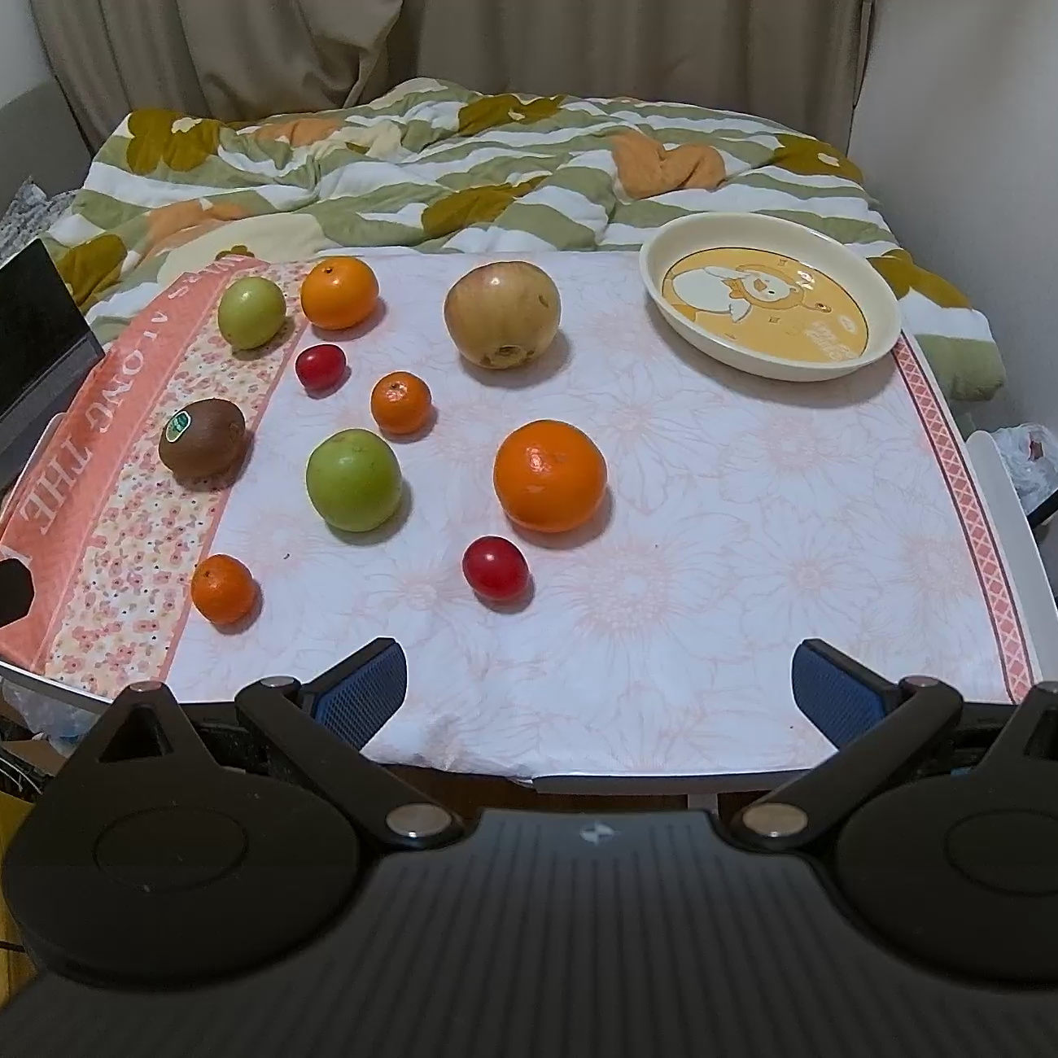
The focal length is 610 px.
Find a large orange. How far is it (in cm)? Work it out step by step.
Position in the image: (552, 472)
Edge pixels: (494, 467), (604, 485)
Span in the image = sqrt((604 - 494)^2 + (485 - 467)^2) = 111 px
Actual span: about 5.6 cm
Distance = focal length * actual span / span in the image = 610 * 5.6 / 111 = 30.8 cm
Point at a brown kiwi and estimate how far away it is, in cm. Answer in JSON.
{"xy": [203, 439], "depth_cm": 30.9}
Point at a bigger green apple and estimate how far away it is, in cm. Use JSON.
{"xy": [352, 472], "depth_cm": 29.1}
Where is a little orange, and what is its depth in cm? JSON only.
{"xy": [339, 291], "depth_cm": 38.7}
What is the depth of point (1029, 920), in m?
0.034
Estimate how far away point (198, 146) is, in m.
0.850
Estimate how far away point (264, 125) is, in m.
0.967
